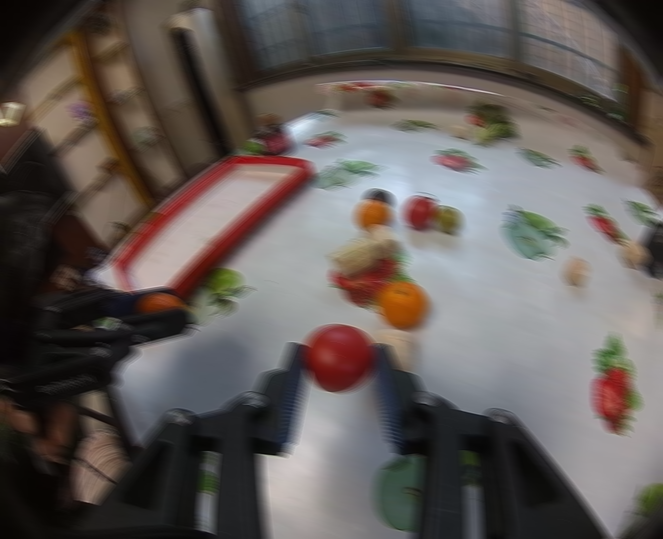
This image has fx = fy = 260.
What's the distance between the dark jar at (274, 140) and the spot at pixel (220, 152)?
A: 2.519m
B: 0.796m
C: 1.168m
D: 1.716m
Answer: D
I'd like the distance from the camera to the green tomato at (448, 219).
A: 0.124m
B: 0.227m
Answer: B
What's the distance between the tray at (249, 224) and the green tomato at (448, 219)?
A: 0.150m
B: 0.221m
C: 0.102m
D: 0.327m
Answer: B
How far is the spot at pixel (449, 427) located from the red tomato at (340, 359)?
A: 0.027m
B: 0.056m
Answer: B
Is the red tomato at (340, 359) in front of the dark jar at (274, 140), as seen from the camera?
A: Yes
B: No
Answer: A
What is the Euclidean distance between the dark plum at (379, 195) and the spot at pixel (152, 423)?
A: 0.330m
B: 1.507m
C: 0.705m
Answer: A
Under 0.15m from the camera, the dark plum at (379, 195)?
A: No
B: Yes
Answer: A
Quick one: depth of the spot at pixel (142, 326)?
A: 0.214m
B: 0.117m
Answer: B
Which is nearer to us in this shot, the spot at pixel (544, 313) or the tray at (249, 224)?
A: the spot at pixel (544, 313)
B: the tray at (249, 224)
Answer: A
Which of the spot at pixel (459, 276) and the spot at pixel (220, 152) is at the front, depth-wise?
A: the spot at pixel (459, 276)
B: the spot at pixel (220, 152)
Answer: A
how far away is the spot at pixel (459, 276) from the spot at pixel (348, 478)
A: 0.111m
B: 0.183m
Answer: B
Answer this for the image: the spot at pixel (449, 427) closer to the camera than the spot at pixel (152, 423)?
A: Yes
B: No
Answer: A
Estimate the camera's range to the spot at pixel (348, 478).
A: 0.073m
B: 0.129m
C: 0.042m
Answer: B
